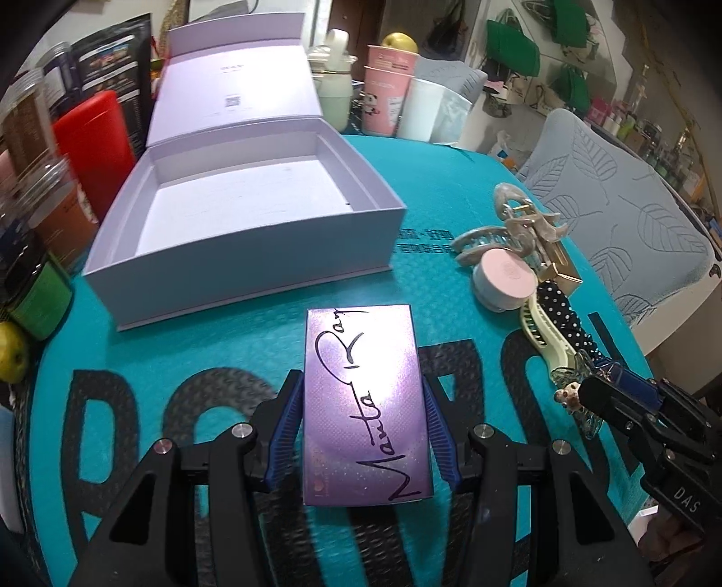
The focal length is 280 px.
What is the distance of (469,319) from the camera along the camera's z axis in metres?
0.200

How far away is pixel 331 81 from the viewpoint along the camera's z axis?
1.040 ft

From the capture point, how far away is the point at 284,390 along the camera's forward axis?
100mm

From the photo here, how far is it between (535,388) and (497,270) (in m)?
0.094

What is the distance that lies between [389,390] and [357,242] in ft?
0.352

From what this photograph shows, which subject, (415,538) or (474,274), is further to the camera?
(474,274)

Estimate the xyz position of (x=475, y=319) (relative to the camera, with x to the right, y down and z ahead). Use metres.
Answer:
(0.089, 0.011, 0.201)

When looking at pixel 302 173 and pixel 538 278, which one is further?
pixel 302 173

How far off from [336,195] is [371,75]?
10.86 inches

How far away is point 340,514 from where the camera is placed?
111mm

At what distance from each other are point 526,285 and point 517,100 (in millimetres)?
2216

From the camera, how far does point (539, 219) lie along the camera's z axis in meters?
0.194

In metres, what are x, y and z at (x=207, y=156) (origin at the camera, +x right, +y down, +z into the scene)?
(-0.184, -0.180, 0.263)

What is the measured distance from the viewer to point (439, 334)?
18.8 cm

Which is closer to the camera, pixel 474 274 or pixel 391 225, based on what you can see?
pixel 391 225

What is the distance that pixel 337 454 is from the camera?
9.4cm

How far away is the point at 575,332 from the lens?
182 mm
